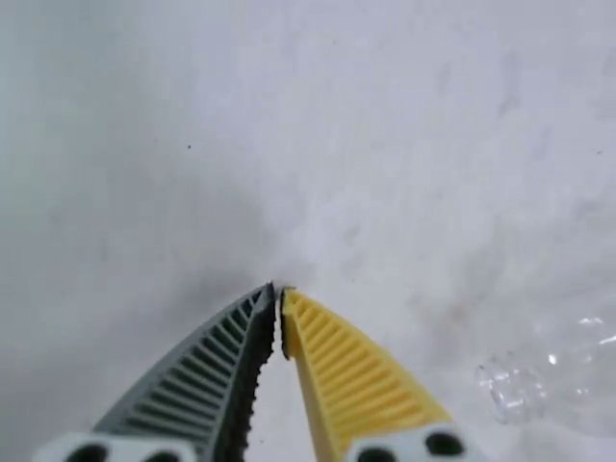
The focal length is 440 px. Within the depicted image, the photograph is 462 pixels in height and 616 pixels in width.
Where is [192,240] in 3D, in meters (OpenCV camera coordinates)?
(-0.038, 0.004, 0.153)

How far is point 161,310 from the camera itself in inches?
5.97

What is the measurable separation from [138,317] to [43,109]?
7.8cm

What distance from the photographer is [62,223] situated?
5.90 inches

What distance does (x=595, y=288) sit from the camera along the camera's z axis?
0.530 feet

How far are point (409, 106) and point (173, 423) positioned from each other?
130 millimetres

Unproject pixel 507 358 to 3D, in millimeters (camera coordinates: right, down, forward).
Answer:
(74, 46, 155)

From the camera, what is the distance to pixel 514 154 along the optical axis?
0.16 meters

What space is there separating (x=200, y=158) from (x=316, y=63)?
0.05m

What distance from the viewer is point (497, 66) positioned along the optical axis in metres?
0.16

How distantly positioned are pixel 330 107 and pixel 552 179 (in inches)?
3.43

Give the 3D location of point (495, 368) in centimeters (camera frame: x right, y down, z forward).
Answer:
(6.9, 5.0, 15.5)

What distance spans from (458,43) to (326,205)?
0.253 ft

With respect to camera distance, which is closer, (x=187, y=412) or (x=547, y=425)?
(x=187, y=412)

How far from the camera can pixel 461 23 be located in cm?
16.0

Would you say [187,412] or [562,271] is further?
[562,271]

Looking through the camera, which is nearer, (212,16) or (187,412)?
(187,412)

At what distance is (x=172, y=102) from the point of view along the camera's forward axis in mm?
152

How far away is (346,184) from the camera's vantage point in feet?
0.52

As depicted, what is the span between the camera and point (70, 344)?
149 millimetres

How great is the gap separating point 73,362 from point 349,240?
0.341 feet
